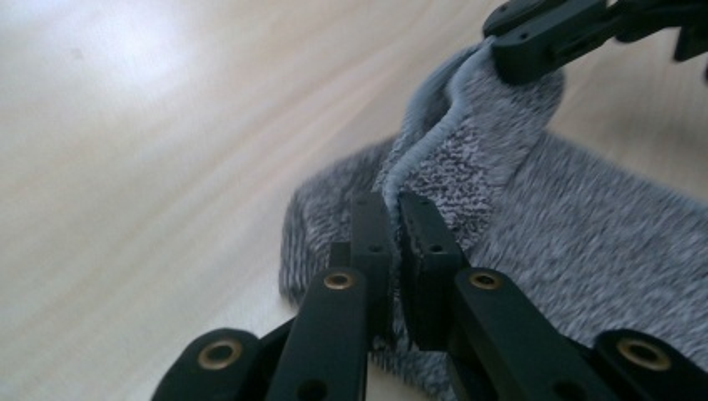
Query: How far off is the towel near x=583, y=251 from whoever took this picture? Use metres.
Result: Close to 0.159 m.
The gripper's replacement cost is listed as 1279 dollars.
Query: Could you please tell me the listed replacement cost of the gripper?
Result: 1279 dollars.
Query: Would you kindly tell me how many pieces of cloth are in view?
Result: There is one piece of cloth in view.
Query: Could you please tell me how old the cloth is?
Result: Sorry, I can't tell its age.
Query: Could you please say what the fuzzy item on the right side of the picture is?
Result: A grey cloth, possibly a towel.
Query: Find the distance between point x=127, y=241 and the camera. Use metres.
Result: Point x=127, y=241 sits about 0.138 m away.
